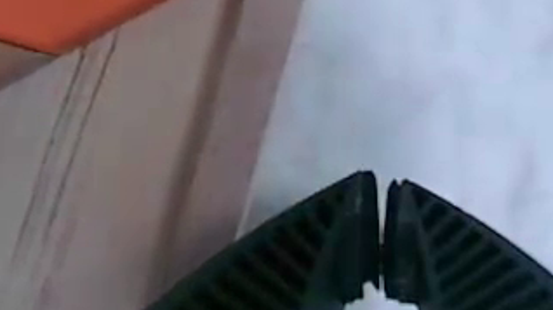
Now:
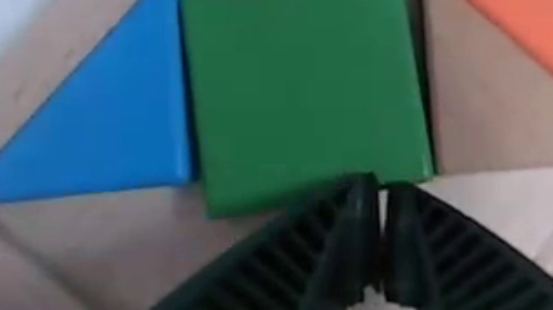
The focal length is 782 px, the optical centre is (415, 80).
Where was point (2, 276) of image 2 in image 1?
out of view
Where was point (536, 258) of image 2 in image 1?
[36, 191]
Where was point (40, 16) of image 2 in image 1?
out of view
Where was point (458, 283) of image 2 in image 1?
on the gripper
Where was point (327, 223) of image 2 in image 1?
on the gripper
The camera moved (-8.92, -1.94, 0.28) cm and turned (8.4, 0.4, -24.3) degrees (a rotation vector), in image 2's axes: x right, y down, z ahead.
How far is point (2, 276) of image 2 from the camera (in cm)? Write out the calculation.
Same point in image 1: out of view, so can't triangulate
Depth ≈ 11.6 cm
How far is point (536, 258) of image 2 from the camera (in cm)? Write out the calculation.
Same point in image 1: (36, 191)
Lens distortion: small
Without the rotation = (36, 191) rotated by (-8.4, -0.4, 24.3) degrees = (-13, 135)
Shift in x = -13 − 536 = -549 px
Pixels from centre = -13 − 415 = -428 px
Depth = (focal length × move right − pixels from centre × move ahead) / shift = (782 × (-8.92) − (-428) × 0.28) / (-549) = (-6975.44 − (-119.84)) / (-549) = -6855.6 / (-549) = 12.5 cm
